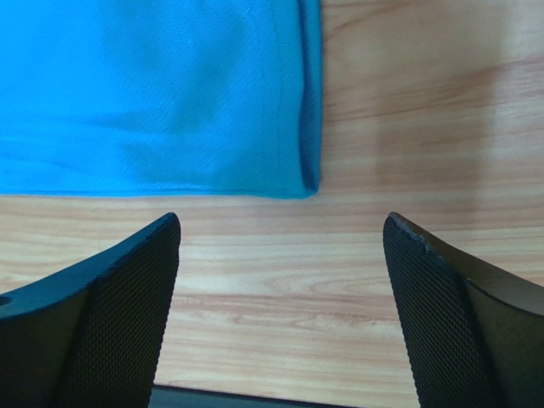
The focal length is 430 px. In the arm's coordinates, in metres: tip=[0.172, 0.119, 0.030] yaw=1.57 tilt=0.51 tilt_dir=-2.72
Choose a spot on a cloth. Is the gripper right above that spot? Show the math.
Cloth: pixel (93, 56)
Spot straight below the gripper: (295, 192)
Error right in the picture: about -0.078 m
Error up in the picture: about 0.050 m
Picture right, in the arm's axes = (cos(yaw), sin(yaw)) = (cos(1.57), sin(1.57)) = (0.001, 1.000)
Picture up, in the arm's axes = (-sin(yaw), cos(yaw)) = (-1.000, 0.001)
Move = error right * picture right + error up * picture up = -0.078 * (0.001, 1.000) + 0.050 * (-1.000, 0.001) = (-0.050, -0.078) m
Target = tip + move = (0.172, 0.119) + (-0.050, -0.078) = (0.122, 0.041) m
Distance to move = sqrt((-0.050)^2 + (-0.078)^2) = 0.093 m
Lined up (within 0.02 m)? 0.093 >= 0.02, so no
